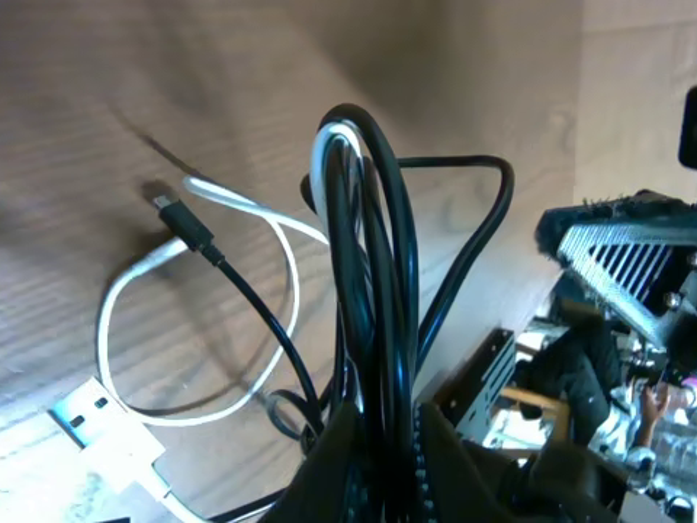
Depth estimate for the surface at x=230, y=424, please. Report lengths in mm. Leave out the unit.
261
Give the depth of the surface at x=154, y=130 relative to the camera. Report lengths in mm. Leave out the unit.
203
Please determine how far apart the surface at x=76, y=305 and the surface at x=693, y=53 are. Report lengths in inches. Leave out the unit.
32.0
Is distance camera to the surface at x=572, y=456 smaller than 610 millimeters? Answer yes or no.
Yes
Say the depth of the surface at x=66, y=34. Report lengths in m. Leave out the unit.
0.173
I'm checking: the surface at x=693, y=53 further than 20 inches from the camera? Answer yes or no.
Yes
